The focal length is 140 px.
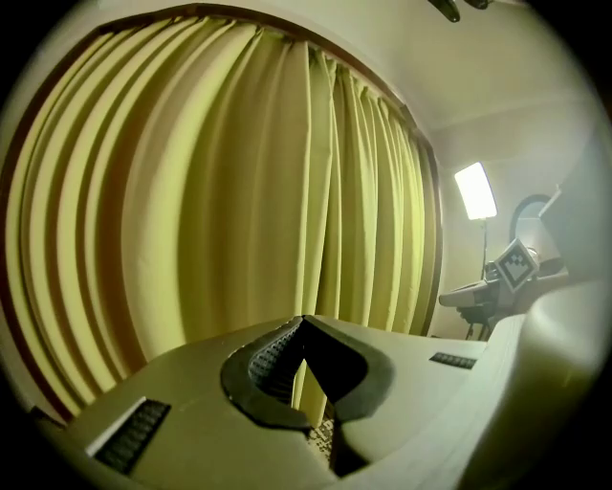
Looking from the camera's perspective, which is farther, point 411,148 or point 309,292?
point 411,148

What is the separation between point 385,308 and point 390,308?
0.116ft

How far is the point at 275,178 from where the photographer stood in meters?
0.385

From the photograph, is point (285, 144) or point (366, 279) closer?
point (285, 144)

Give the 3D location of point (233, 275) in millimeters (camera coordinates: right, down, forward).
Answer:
(-207, 91, 393)

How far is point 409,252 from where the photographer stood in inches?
35.28

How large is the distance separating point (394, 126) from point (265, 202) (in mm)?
1299

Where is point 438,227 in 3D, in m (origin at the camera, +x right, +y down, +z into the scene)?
(1.167, -0.146, 0.994)

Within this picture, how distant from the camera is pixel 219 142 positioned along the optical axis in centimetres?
36.0

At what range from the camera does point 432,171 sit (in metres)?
1.000

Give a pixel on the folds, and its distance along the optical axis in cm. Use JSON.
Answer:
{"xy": [239, 190], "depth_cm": 38.5}

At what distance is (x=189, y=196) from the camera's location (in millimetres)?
334

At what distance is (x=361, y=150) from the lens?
1.987 ft

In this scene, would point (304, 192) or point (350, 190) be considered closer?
point (304, 192)

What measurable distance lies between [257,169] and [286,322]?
414 millimetres

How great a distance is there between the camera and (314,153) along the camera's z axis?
19.38 inches

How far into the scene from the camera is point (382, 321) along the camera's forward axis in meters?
0.756

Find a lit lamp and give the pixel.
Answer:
[474,189]

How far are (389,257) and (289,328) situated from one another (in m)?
0.828
